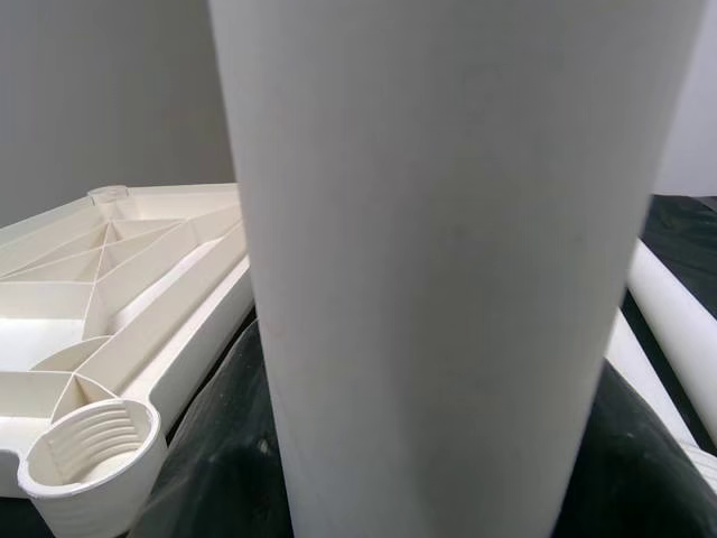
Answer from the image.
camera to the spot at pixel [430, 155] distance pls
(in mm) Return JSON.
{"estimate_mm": 46}
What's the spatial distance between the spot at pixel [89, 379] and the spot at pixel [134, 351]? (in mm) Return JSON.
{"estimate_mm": 48}
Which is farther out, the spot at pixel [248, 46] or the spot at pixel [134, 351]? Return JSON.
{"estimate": "spot at pixel [134, 351]"}
